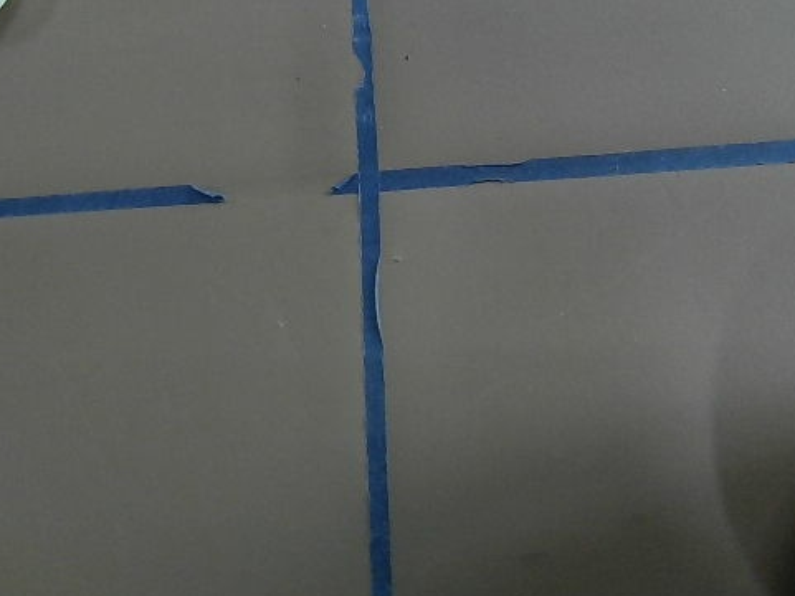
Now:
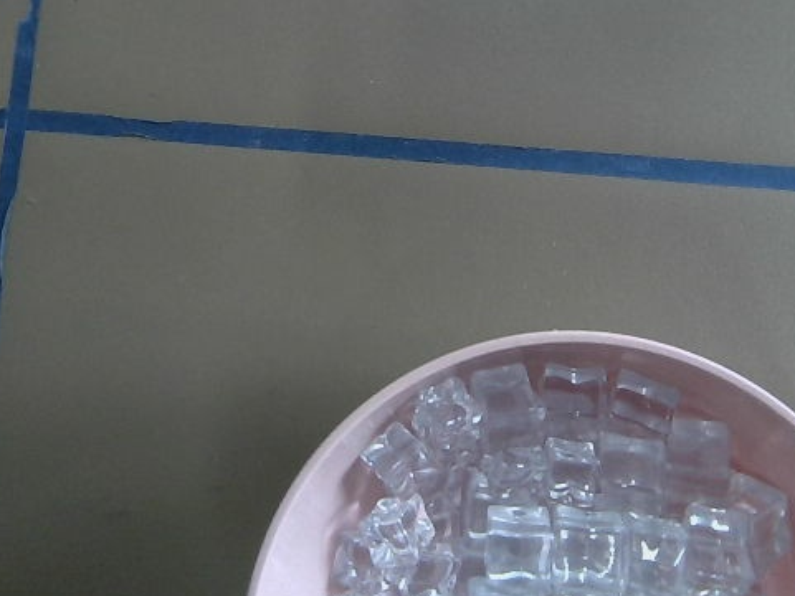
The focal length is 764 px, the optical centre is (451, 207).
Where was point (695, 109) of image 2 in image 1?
out of view
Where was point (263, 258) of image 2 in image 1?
[642, 283]
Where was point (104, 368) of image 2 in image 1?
[498, 413]
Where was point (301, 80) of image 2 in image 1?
[650, 100]
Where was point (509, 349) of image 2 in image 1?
out of view
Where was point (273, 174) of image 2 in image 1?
[637, 198]
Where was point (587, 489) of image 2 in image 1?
out of view
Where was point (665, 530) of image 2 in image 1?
out of view
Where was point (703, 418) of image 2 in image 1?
out of view
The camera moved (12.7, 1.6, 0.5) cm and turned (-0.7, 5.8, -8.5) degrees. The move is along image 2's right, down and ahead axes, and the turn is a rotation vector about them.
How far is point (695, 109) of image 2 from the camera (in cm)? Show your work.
In image 1: out of view, so can't triangulate
Depth ≈ 32.9 cm
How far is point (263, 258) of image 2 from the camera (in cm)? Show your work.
In image 1: (642, 283)
Lens distortion: small
With the camera's turn undone = (642, 283) rotated by (0.7, -5.8, 8.5) degrees = (549, 293)
Shift in x = 549 − 263 = 286 px
Pixels from centre = 549 − 451 = 98 px
Depth = (focal length × move right − pixels from centre × move ahead) / shift = (764 × 12.7 − 98 × 0.5) / 286 = (9702.8 − 49) / 286 = 9653.8 / 286 = 33.8 cm
